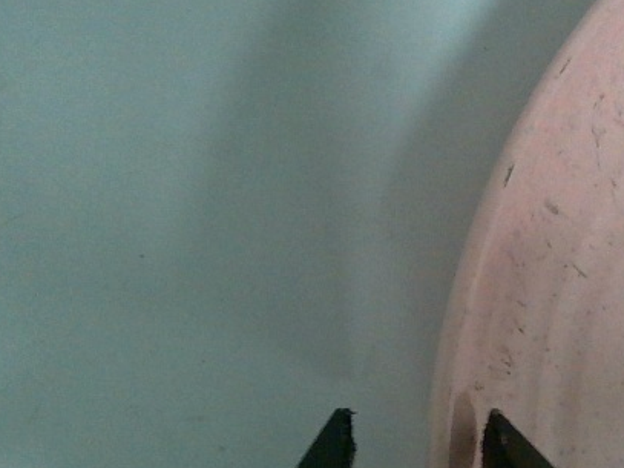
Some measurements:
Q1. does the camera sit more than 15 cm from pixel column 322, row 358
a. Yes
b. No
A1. b

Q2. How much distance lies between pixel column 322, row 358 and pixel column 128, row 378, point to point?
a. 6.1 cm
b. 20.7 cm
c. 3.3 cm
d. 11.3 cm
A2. c

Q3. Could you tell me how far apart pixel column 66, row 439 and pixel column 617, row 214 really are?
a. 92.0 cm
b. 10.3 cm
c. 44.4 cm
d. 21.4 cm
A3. b

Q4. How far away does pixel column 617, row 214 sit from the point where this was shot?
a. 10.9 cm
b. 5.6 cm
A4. a

